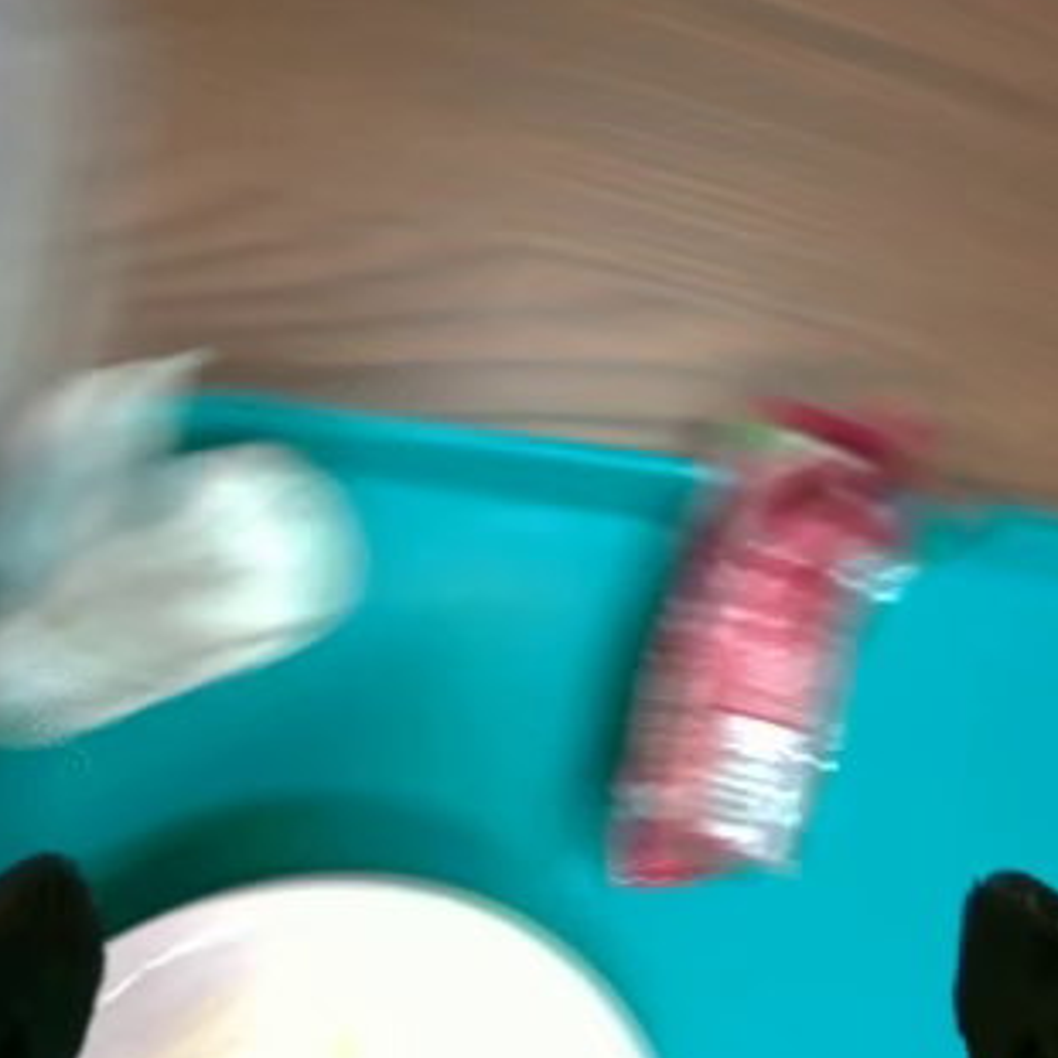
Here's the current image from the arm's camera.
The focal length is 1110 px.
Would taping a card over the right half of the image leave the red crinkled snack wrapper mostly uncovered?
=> no
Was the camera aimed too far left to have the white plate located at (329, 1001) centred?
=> no
